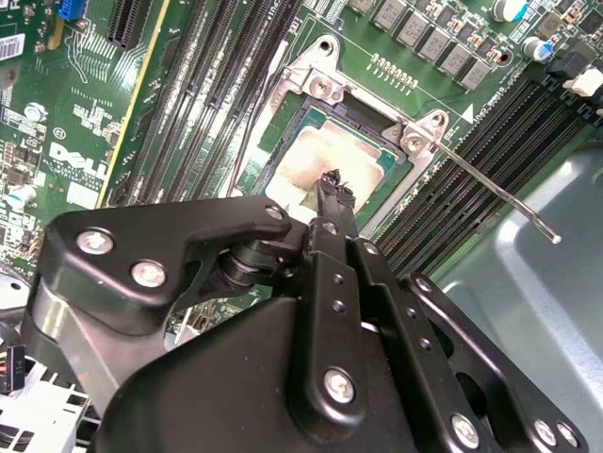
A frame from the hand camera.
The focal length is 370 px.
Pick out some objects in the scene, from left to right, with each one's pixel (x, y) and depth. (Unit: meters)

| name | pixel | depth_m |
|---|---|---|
| silver cylindrical capacitor | [18, 197] | 0.171 |
| green motherboard | [105, 103] | 0.155 |
| black expansion slot | [127, 21] | 0.129 |
| black expansion slot | [196, 36] | 0.139 |
| black expansion slot | [219, 30] | 0.138 |
| black expansion slot | [240, 51] | 0.142 |
| black expansion slot | [281, 23] | 0.137 |
| metal lever rod | [518, 205] | 0.111 |
| black expansion slot | [529, 124] | 0.155 |
| silver cylindrical capacitor | [536, 49] | 0.134 |
| white plastic connector | [586, 84] | 0.132 |

